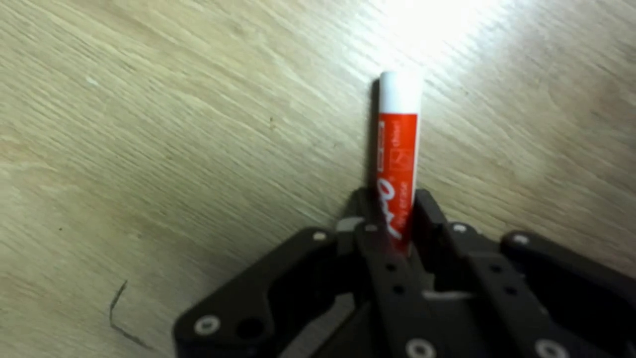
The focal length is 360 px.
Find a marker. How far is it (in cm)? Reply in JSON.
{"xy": [400, 83], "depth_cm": 14.7}
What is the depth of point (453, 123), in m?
0.174
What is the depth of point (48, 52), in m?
0.176
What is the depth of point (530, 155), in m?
0.176
